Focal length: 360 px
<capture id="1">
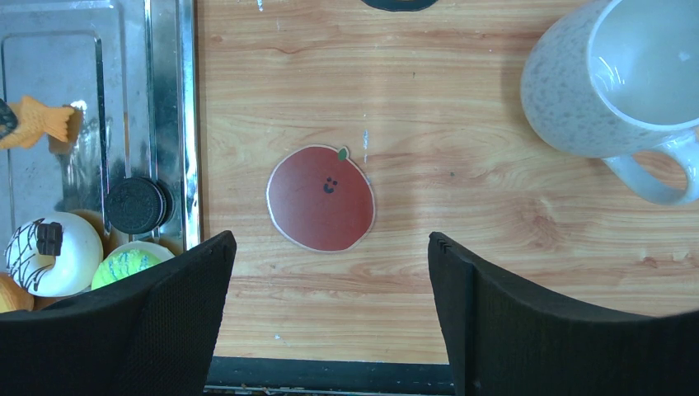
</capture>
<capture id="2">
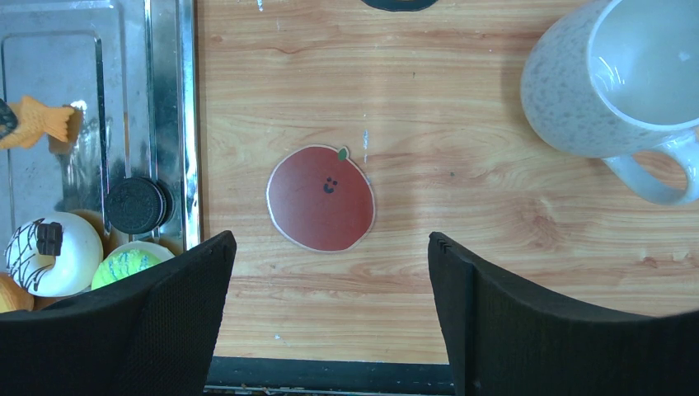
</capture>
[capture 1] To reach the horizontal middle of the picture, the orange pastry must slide right.
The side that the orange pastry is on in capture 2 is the left.
